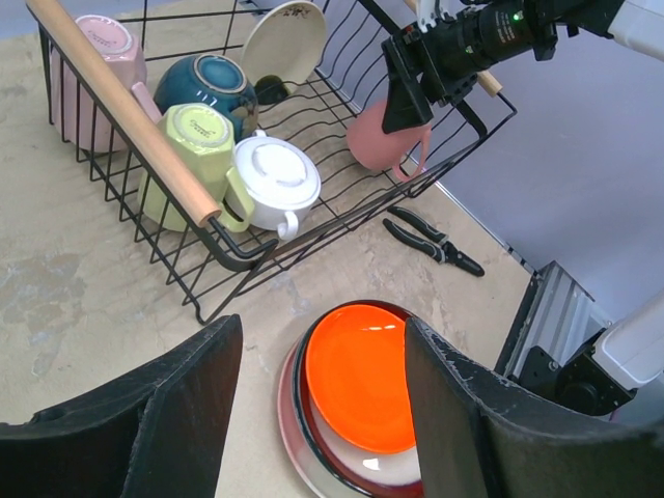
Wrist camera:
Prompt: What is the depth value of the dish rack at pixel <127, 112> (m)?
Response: 0.295 metres.

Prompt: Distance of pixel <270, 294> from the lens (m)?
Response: 0.501 metres.

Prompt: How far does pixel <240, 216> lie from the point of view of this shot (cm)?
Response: 45.6 centimetres.

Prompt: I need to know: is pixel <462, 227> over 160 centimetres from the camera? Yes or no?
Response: No.

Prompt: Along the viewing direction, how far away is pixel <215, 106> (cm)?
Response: 49.3 centimetres.

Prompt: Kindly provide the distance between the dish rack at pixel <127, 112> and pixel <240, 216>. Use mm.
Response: 176 millimetres.

